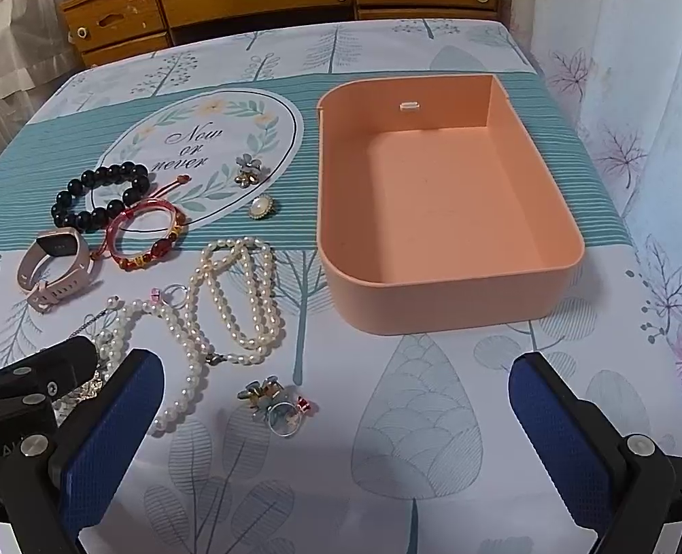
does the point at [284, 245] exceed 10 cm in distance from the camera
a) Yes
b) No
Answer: a
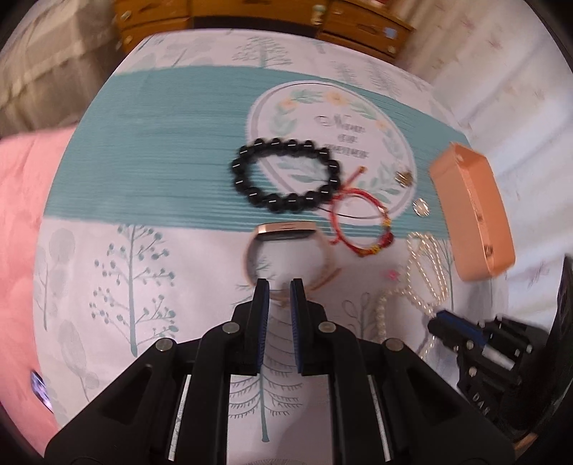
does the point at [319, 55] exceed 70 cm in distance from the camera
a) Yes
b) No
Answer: b
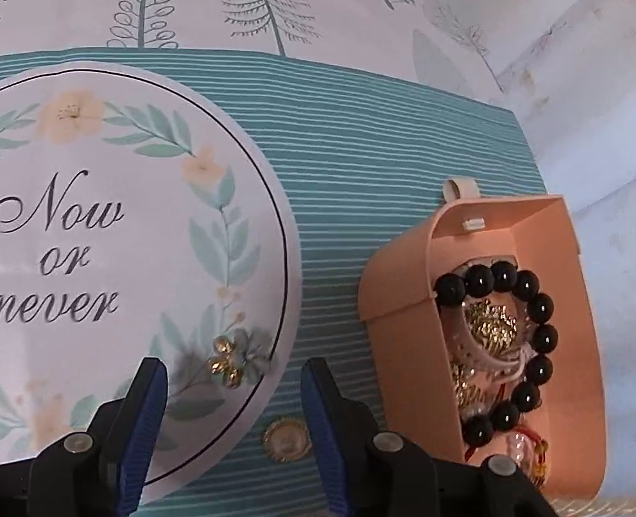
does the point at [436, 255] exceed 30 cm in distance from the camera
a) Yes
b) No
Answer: b
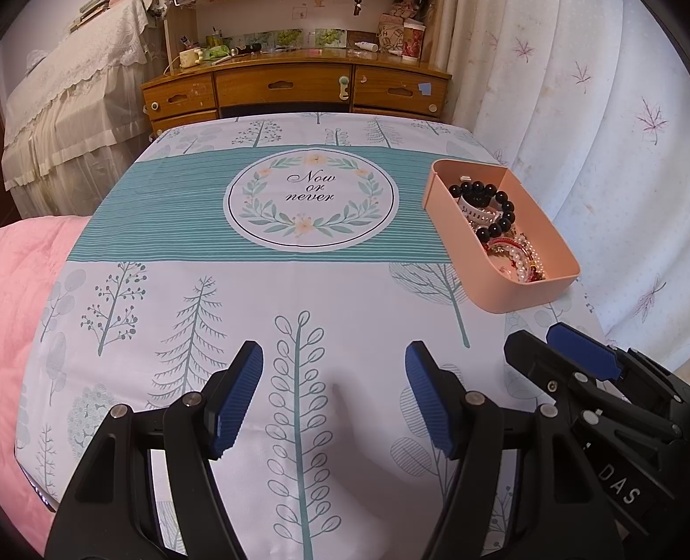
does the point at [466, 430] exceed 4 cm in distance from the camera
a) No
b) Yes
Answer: b
